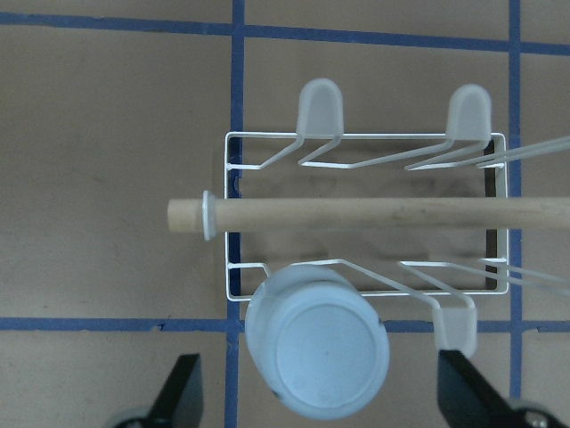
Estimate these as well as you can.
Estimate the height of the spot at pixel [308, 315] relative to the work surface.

Approximately 16.0 cm.

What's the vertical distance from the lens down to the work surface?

Approximately 33.7 cm.

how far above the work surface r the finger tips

Approximately 17.8 cm.

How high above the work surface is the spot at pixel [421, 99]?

Approximately 0.0 cm.

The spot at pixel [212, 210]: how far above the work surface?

Approximately 17.6 cm.

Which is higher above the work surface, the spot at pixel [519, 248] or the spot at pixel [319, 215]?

The spot at pixel [319, 215].

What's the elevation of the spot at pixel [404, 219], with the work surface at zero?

Approximately 17.4 cm.

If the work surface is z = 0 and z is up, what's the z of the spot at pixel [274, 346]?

Approximately 16.1 cm.

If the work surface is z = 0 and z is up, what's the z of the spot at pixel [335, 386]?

Approximately 16.3 cm.

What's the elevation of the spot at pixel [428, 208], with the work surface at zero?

Approximately 17.4 cm.

